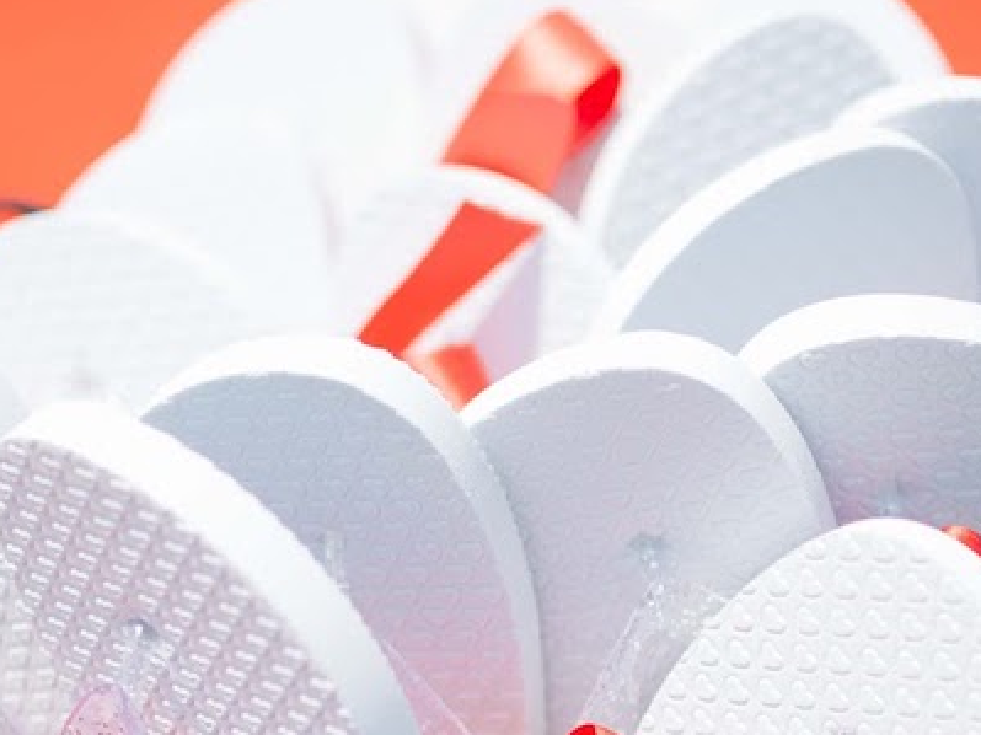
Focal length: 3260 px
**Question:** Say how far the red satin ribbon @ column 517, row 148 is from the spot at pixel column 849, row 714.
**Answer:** 8.2 inches

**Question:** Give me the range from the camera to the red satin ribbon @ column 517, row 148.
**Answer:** 30.6 inches

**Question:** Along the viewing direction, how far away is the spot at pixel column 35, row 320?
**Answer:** 29.4 inches

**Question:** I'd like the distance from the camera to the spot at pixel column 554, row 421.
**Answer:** 25.6 inches

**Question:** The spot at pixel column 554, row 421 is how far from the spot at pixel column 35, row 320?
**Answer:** 6.1 inches

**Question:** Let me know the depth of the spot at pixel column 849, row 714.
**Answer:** 24.7 inches

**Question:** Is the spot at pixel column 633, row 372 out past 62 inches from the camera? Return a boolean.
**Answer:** false

